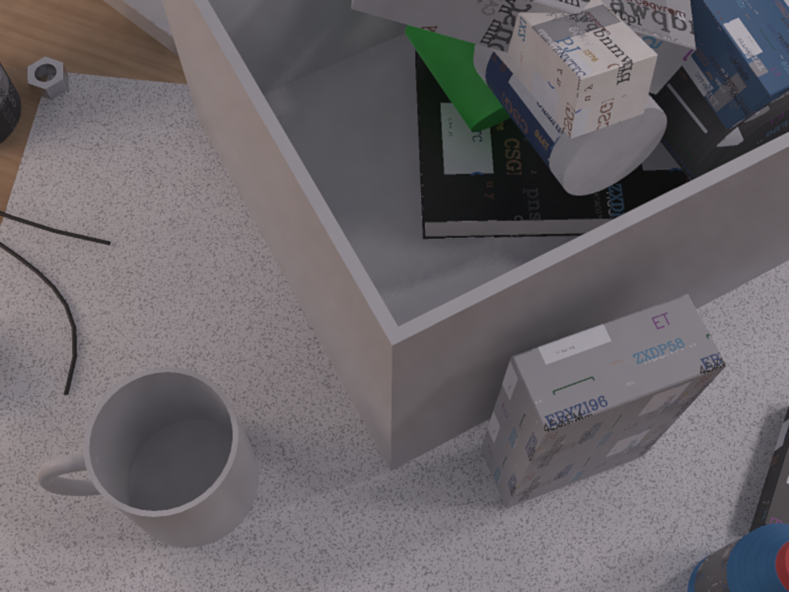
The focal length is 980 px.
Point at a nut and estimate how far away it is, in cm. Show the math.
Position in the image: (43, 71)
Edges: (38, 61), (58, 95)
Size in the image = √((58 - 38)² + (95 - 61)²) = 39 px
Actual size ≈ 2.9 cm
Depth = focal length · actual size / size in the image = 980 · 2.9 / 39 = 72.9 cm
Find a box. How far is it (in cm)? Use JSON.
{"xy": [597, 399], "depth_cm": 46.1}
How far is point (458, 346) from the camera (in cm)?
46.6
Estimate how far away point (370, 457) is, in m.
0.622
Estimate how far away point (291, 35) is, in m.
0.689
